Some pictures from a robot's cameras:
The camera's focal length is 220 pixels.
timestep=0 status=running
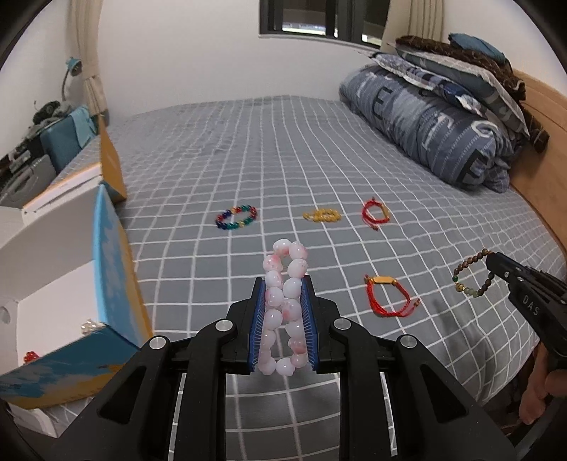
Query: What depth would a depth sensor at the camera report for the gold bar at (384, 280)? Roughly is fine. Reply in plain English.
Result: The camera is separated from the gold bar at (384, 280) by 268 mm.
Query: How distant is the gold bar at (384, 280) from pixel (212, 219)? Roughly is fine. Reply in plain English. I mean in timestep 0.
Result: The Euclidean distance from pixel (212, 219) to the gold bar at (384, 280) measures 287 mm.
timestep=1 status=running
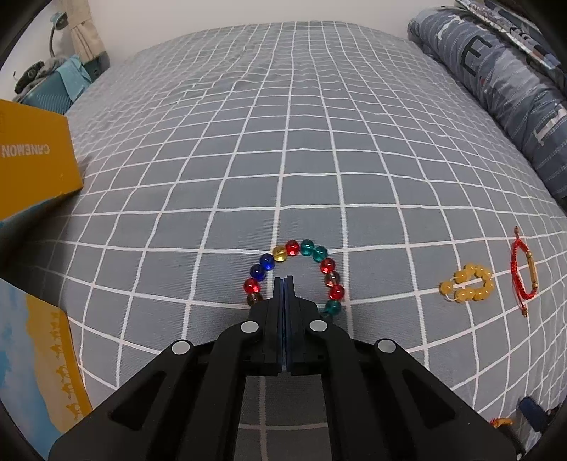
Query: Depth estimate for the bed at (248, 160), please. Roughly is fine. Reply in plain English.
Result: From where the picture was taken, the bed at (248, 160) is about 199 mm away.
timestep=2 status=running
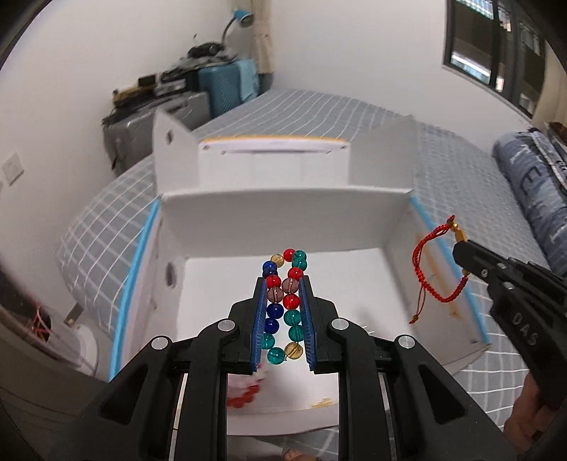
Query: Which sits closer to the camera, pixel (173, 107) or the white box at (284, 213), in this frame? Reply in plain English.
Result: Pixel (173, 107) and the white box at (284, 213) differ in depth, and the closer of them is the white box at (284, 213).
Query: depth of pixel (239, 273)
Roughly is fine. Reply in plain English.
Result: In camera coordinates, pixel (239, 273) has a depth of 306 mm.
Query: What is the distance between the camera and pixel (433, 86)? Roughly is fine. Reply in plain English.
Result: The z-distance from the camera to pixel (433, 86) is 748 mm.
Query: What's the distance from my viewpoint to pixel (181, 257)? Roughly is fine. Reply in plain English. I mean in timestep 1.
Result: The camera is separated from pixel (181, 257) by 144 mm.
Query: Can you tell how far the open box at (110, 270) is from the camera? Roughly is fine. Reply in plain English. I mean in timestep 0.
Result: The camera sees the open box at (110, 270) at a depth of 161 mm.
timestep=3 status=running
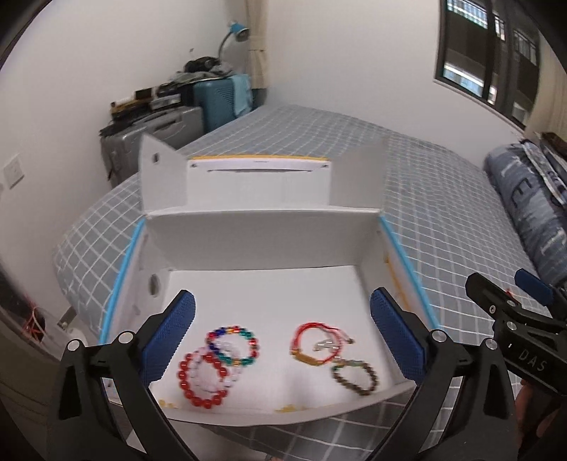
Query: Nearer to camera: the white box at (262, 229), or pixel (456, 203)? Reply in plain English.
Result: In the depth comparison of the white box at (262, 229) and pixel (456, 203), the closer one is the white box at (262, 229).
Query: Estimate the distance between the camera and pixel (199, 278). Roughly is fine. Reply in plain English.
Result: The distance from the camera to pixel (199, 278) comes out to 328 mm.
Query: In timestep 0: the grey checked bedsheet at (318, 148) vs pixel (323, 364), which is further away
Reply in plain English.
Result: Between the grey checked bedsheet at (318, 148) and pixel (323, 364), the one lying at greater depth is the grey checked bedsheet at (318, 148).
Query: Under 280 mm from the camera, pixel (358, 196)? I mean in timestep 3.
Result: Nope
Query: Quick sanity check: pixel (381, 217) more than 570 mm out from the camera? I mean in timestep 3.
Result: Nope
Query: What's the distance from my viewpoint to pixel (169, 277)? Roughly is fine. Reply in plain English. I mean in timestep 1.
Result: Seen from the camera, pixel (169, 277) lies at a depth of 135 mm.
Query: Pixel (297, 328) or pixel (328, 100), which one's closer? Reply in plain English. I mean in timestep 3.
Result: Between pixel (328, 100) and pixel (297, 328), the one more in the foreground is pixel (297, 328).
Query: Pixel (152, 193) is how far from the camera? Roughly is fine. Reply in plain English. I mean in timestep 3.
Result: Seen from the camera, pixel (152, 193) lies at a depth of 279 mm.
